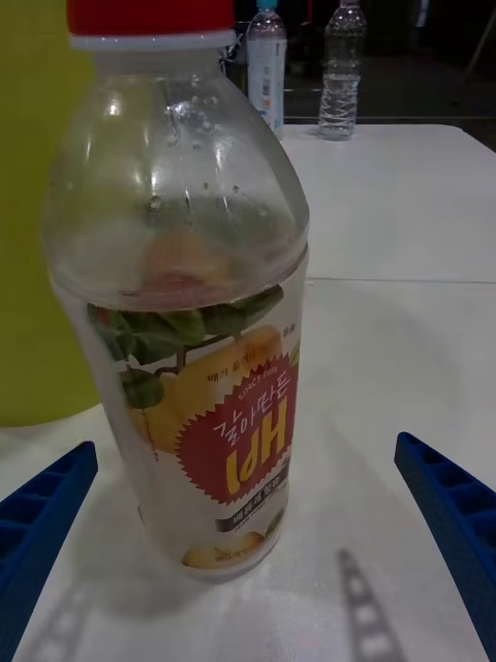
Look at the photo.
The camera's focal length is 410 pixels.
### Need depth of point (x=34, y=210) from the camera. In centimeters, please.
Roughly 16.5 cm

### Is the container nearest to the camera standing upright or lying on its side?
The container nearest to the camera is standing upright.

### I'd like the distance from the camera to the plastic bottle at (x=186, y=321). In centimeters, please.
Roughly 8.7 cm

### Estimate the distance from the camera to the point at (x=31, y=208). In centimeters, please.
Roughly 16.4 cm

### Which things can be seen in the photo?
The photo shows a red-capped plastic bottle with a fruit-patterned label, two further bottles in the background, a white table, a yellow-green surface on the left, and two blue gripper fingers.

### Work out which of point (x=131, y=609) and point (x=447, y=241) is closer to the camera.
Point (x=131, y=609)

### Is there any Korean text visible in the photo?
Yes, Korean text is visible in the photo.

